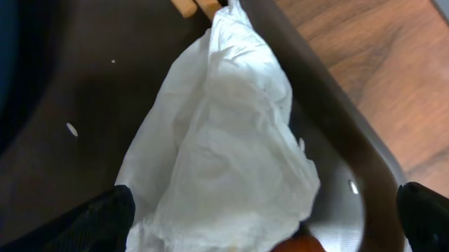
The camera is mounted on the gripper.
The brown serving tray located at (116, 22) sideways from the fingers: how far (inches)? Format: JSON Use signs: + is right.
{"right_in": -2.5}
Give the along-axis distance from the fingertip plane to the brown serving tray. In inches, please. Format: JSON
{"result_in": 2.0}
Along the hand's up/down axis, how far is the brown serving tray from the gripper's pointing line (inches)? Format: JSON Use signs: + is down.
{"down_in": -2.0}
